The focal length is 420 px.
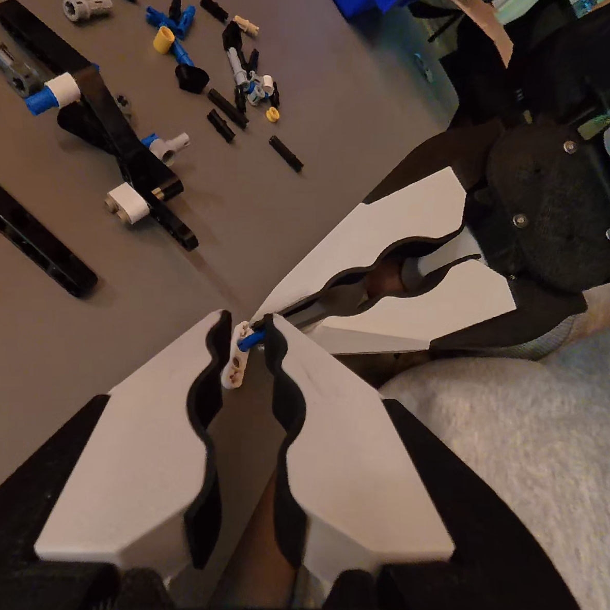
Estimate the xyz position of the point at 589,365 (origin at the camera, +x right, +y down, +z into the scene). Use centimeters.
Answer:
(14.8, 3.5, 23.9)

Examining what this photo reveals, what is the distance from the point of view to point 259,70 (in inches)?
10.58

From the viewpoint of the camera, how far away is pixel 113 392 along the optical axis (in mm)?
91

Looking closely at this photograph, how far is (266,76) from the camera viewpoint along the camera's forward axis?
0.258 meters

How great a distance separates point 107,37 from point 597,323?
0.325 m

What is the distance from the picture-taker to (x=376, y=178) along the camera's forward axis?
33.2cm

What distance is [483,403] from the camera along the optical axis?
0.718ft

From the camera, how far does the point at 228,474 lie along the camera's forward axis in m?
0.147

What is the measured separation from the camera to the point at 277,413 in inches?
4.65

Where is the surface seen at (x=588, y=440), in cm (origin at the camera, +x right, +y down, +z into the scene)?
(12.5, 6.2, 19.7)

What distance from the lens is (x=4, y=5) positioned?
14.6 cm

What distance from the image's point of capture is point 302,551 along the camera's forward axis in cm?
6.9

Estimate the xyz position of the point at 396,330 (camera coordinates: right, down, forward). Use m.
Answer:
(0.033, 0.011, 0.163)

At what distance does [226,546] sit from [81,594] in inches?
3.77

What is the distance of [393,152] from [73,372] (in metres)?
0.323
